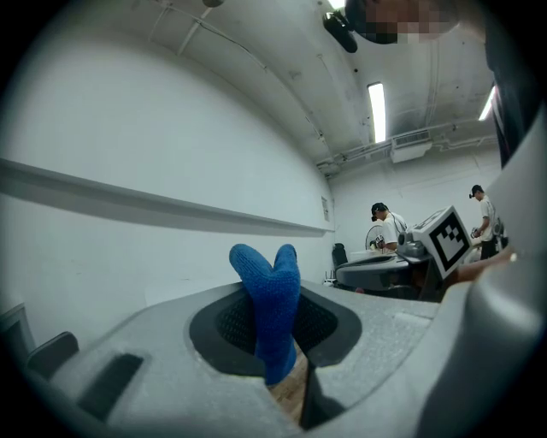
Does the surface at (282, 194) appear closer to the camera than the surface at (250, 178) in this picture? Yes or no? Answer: no
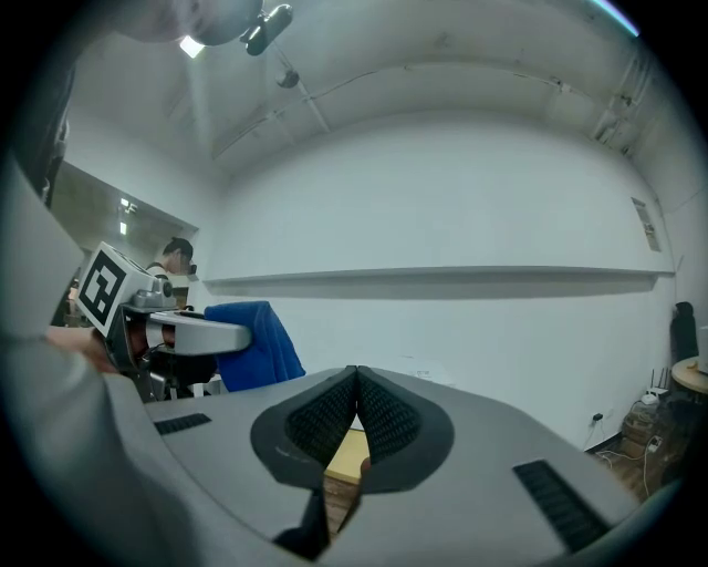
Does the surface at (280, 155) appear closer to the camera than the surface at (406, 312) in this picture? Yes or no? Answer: no
